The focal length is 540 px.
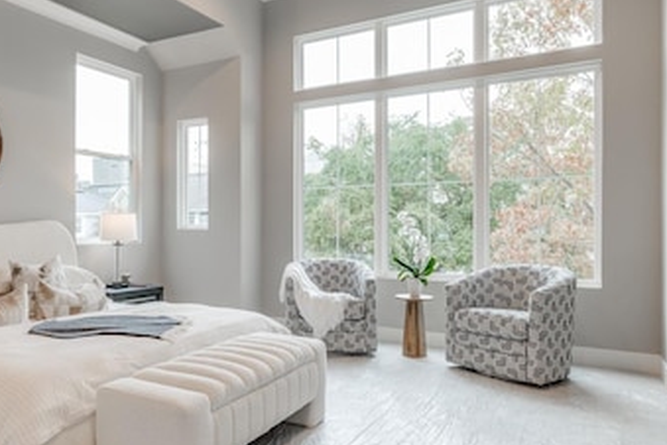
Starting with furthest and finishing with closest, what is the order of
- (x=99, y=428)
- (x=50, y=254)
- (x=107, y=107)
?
(x=107, y=107), (x=50, y=254), (x=99, y=428)

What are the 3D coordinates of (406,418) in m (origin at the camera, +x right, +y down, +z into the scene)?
(0.40, 1.17, 3.33)

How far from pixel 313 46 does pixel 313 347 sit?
386cm

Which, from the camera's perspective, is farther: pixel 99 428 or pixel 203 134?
pixel 203 134

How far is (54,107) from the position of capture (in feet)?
14.9

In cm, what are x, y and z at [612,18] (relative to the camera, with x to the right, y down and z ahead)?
(216, -163, 481)

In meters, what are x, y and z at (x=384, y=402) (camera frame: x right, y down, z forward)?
(0.30, 1.17, 3.60)

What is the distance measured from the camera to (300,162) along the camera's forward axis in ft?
19.2

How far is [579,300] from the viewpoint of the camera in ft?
15.9

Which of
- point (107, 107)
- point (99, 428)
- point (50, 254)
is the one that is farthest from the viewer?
point (107, 107)

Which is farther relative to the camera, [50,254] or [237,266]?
[237,266]

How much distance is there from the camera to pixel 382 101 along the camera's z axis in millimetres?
5564

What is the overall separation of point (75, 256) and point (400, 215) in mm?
3109

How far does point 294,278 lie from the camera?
16.0 feet

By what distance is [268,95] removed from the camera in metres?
5.94

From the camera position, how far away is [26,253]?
13.3 feet

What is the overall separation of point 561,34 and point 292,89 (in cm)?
250

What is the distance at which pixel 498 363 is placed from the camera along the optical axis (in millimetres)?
4230

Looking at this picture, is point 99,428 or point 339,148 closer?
point 99,428

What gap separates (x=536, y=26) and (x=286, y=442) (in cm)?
412

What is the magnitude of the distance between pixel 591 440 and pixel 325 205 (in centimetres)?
328

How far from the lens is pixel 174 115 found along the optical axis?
5.80 meters

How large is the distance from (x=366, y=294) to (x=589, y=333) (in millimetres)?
1788
